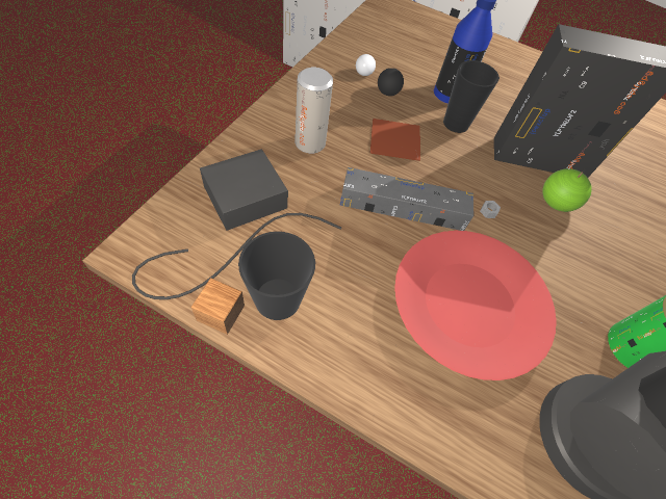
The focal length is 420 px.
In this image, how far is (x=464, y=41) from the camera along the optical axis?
2.392ft

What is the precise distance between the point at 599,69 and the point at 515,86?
0.308 metres

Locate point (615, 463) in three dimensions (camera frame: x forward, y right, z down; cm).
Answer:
(42.2, 28.3, 21.4)

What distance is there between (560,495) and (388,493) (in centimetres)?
62.2

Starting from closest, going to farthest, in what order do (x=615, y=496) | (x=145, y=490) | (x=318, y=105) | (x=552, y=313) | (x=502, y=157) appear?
(x=615, y=496) → (x=552, y=313) → (x=318, y=105) → (x=502, y=157) → (x=145, y=490)

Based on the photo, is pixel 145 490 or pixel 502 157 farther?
pixel 145 490

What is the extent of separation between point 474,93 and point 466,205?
0.681 feet

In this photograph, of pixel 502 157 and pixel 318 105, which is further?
pixel 502 157

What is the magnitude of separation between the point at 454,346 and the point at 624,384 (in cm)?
18.7

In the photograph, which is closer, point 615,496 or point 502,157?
point 615,496

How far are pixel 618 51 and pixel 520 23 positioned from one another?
2.684ft

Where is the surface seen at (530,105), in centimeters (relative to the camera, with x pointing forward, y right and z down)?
(65.7, 30.7, -22.4)

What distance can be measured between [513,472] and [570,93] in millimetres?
531

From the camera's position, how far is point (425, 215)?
652 millimetres

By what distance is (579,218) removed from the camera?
706 millimetres

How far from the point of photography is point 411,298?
57.9 centimetres

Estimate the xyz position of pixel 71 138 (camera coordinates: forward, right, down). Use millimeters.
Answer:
(1490, -924, -391)

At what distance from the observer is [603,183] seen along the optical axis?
75.8 centimetres

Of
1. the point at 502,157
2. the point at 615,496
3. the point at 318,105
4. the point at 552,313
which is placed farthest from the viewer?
the point at 502,157

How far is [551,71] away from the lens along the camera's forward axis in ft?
1.988

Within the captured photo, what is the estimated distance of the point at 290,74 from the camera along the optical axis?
0.830 m

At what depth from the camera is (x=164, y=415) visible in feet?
3.436

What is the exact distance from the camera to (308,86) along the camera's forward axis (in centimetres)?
61.0
